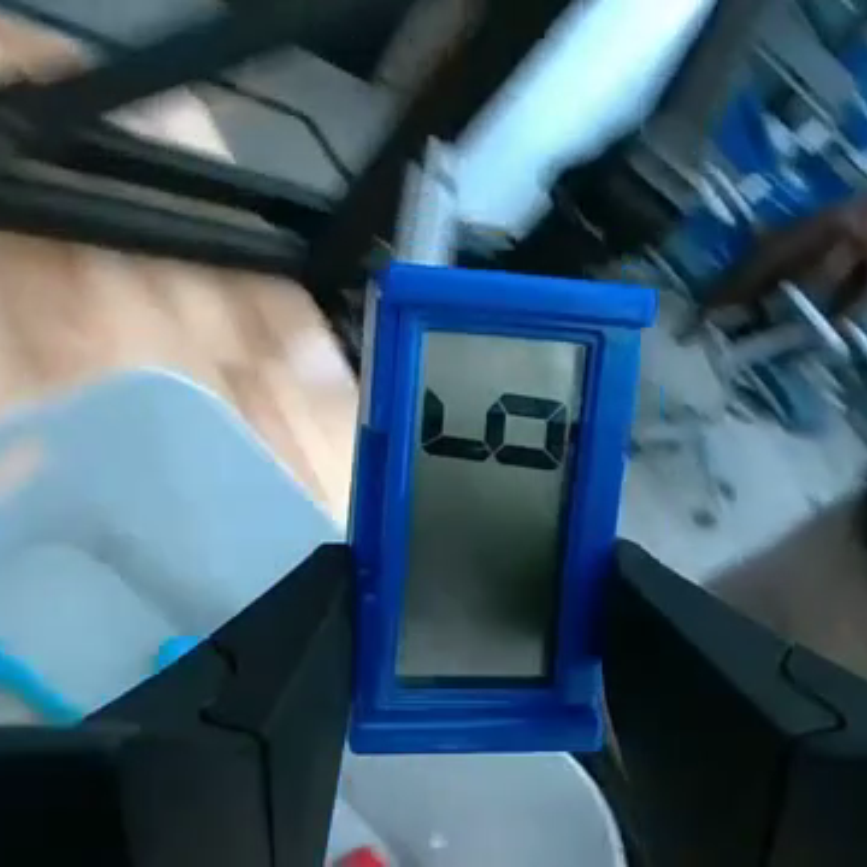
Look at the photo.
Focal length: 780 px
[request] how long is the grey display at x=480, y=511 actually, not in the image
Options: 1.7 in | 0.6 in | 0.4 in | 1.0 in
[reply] 1.7 in
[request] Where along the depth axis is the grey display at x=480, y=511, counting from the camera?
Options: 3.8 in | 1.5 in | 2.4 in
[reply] 3.8 in
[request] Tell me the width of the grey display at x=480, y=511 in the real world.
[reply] 0.8 in
